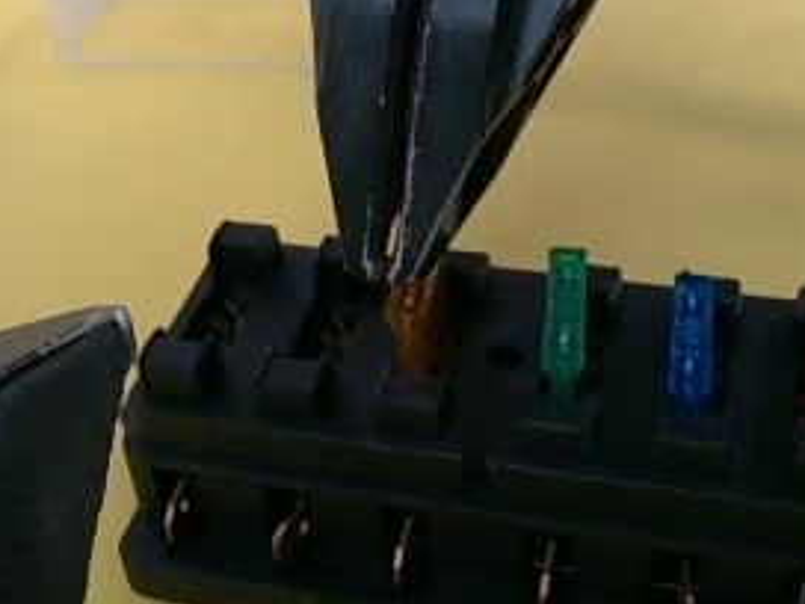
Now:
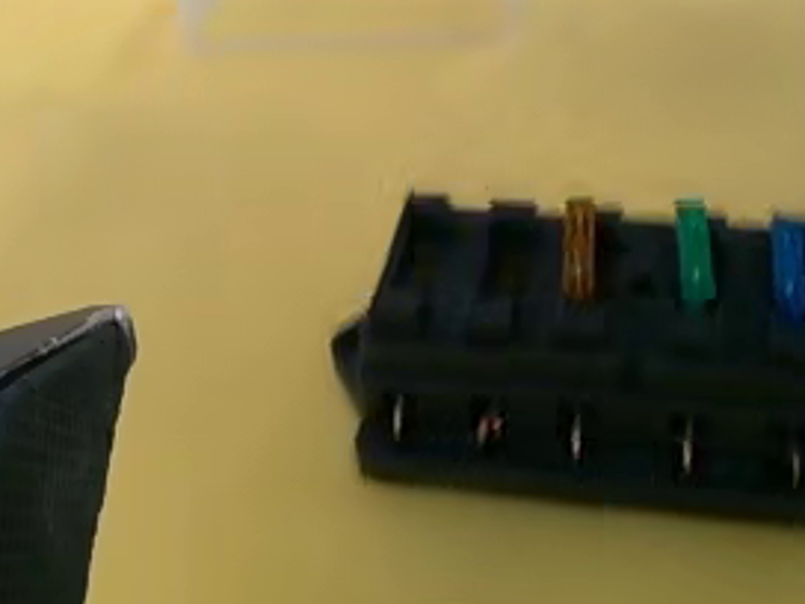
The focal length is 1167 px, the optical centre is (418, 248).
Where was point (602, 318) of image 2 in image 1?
[440, 392]
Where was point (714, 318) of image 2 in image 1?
[588, 401]
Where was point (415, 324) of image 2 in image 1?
[196, 385]
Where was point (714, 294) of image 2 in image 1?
[587, 366]
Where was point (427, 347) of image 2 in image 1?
[210, 420]
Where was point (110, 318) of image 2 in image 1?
on the gripper
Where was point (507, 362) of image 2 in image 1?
[311, 446]
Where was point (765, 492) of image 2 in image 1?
out of view
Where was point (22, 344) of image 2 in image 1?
on the gripper
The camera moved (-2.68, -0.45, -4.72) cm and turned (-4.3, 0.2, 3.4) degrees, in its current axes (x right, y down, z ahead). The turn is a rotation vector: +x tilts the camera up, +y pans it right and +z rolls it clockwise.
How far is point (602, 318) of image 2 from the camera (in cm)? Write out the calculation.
Match in image 1: (440, 392)
Lens distortion: small
Corrected for the turn = (440, 392) rotated by (4.3, -0.2, -3.4) degrees = (442, 302)
Parallax in x = 442 - 602 = -160 px
Pixels from centre = 442 - 418 = 24 px
Depth = (focal length * move right - pixels from centre * move ahead) / parallax = (1167 * (-2.68) - 24 * (-4.72)) / (-160) = (-3127.56 - (-113.28)) / (-160) = -3014.28 / (-160) = 18.8 cm
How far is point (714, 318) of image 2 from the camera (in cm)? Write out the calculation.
Match in image 1: (588, 401)
Lens distortion: small
Corrected for the turn = (588, 401) rotated by (4.3, -0.2, -3.4) degrees = (589, 302)
Parallax in x = 589 - 714 = -125 px
Pixels from centre = 589 - 418 = 171 px
Depth = (focal length * move right - pixels from centre * move ahead) / parallax = (1167 * (-2.68) - 171 * (-4.72)) / (-125) = (-3127.56 - (-807.12)) / (-125) = -2320.44 / (-125) = 18.6 cm
